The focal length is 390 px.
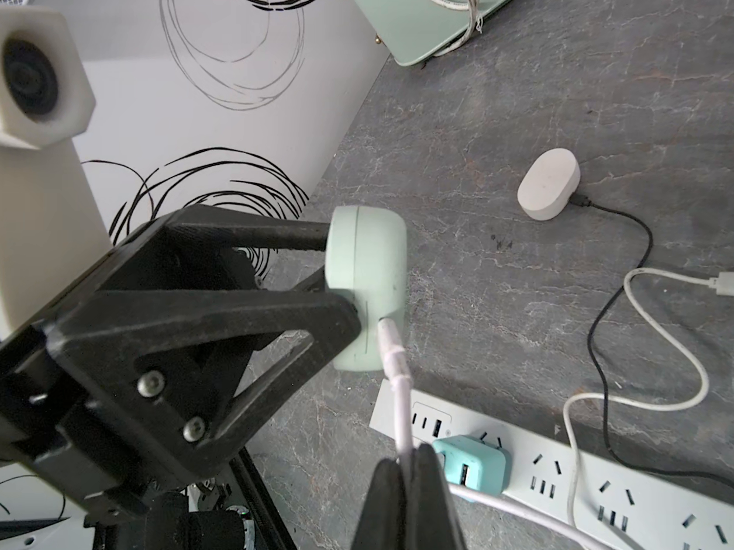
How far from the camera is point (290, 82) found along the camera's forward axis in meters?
0.691

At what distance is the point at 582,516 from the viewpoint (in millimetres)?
238

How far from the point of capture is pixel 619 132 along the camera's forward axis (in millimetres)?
361

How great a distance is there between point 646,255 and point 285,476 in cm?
42.5

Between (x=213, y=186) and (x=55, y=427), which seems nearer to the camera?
(x=55, y=427)

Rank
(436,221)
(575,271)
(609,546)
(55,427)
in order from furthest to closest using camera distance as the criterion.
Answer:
(436,221), (575,271), (609,546), (55,427)

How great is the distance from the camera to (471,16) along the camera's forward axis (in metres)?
0.508

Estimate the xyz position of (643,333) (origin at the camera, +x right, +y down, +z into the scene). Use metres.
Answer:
(0.211, 0.041, 0.274)

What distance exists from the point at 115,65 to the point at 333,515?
589 mm

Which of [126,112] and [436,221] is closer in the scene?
[436,221]

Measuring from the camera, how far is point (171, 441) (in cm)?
13.7

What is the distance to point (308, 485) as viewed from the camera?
43.1 centimetres

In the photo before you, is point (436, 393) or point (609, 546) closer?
point (609, 546)

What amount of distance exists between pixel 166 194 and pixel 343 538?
0.520 meters

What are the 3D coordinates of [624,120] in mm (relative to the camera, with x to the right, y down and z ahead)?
(256, -143, 361)

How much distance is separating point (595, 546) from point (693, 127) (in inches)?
12.75

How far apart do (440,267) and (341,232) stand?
29.3 cm

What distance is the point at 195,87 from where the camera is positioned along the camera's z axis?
2.039 ft

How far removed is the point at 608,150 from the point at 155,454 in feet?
1.369

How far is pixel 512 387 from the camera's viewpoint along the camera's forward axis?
0.310 metres

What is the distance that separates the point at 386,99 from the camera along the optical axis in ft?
2.197

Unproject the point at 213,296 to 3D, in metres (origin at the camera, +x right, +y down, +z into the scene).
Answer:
(-0.049, 0.007, 0.136)

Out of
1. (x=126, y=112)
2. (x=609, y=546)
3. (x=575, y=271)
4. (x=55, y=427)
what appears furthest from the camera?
(x=126, y=112)
